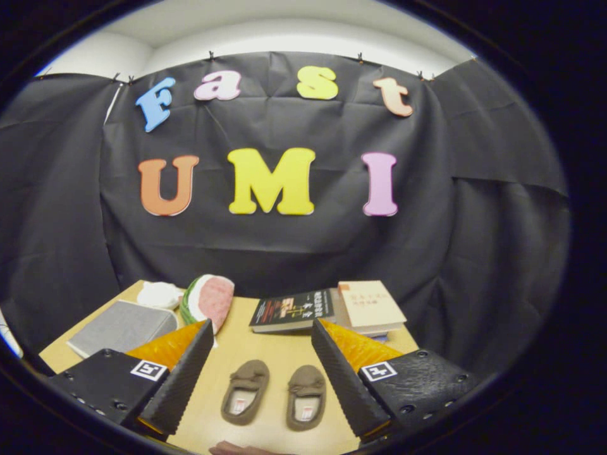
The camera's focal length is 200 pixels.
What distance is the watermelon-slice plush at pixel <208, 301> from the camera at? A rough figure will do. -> 21 inches
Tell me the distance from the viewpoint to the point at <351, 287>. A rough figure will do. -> 26 inches
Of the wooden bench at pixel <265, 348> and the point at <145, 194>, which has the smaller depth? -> The wooden bench at pixel <265, 348>
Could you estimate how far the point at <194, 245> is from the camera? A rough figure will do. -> 33 inches
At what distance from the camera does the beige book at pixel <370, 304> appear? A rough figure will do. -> 22 inches
